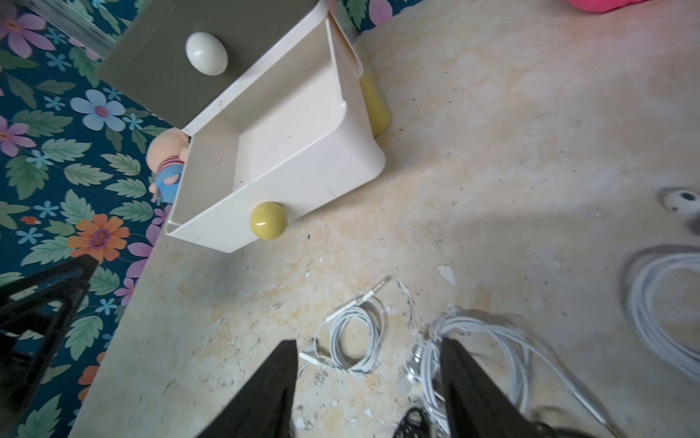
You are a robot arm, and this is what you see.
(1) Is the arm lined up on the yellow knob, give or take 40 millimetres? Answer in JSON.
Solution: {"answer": false}
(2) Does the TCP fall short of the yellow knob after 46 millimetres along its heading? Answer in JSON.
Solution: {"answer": true}
